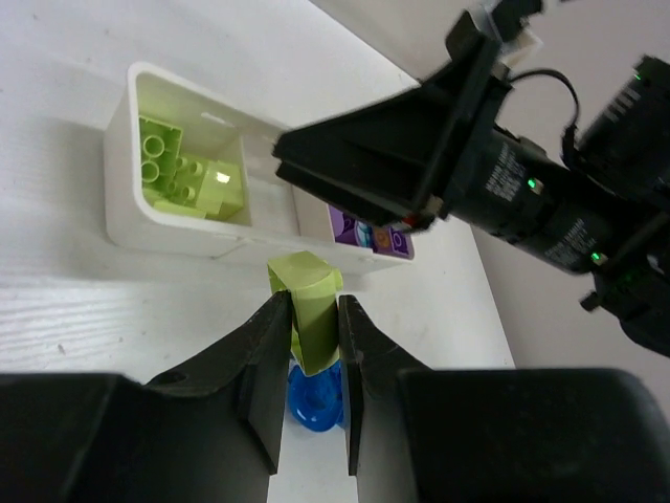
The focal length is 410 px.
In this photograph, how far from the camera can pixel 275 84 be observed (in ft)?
1.399

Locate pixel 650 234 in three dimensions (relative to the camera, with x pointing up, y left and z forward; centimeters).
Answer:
(1.2, -16.8, 21.7)

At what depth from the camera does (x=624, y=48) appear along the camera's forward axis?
643 mm

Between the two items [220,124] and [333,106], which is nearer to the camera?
[220,124]

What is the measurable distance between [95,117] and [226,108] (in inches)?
3.28

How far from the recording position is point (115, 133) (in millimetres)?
234

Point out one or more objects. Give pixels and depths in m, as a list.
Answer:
- tray (168, 236): 0.228 m
- lime-green brick (311, 293): 0.143 m

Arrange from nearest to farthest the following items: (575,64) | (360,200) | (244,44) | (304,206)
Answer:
1. (360,200)
2. (304,206)
3. (244,44)
4. (575,64)

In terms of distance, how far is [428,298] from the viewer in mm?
539

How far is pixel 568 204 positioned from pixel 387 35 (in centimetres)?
58.9

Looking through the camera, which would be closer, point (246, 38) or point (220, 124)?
point (220, 124)

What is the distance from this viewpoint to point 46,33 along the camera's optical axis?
255mm

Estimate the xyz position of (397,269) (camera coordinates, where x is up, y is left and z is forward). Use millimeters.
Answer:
(-15, -73, 498)

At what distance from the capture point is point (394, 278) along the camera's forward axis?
48.4 cm

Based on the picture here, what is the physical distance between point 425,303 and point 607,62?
0.514 meters

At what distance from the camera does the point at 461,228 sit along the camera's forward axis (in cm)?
71.4

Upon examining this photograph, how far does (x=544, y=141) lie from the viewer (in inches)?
28.21

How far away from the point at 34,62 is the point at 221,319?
0.635 ft
